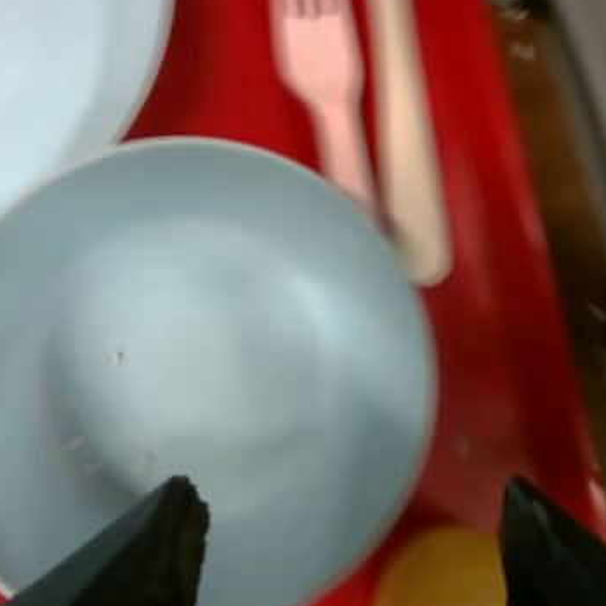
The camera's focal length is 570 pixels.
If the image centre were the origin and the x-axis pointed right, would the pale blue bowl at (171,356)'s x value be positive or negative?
negative

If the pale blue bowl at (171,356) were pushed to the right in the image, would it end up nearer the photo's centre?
yes

